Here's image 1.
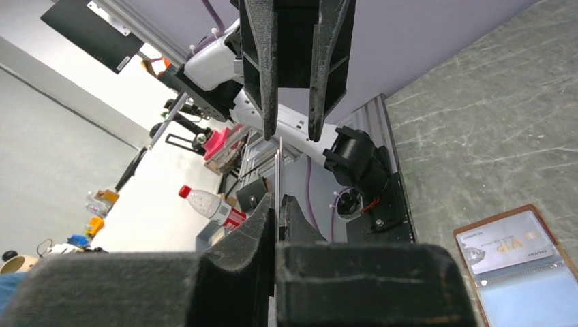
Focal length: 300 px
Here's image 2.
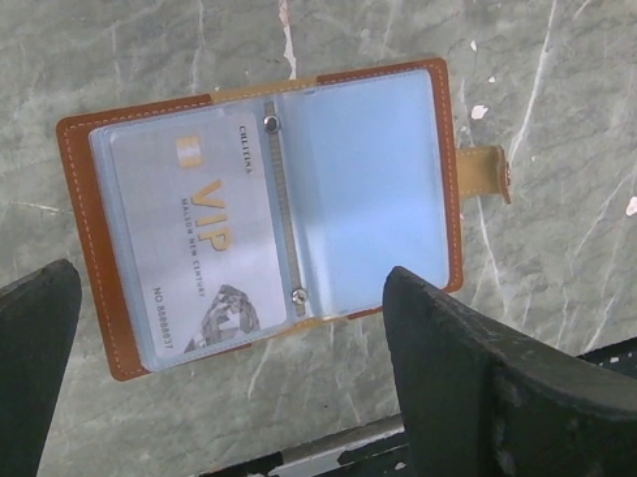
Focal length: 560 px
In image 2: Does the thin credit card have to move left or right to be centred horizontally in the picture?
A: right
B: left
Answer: A
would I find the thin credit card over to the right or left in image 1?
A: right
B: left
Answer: A
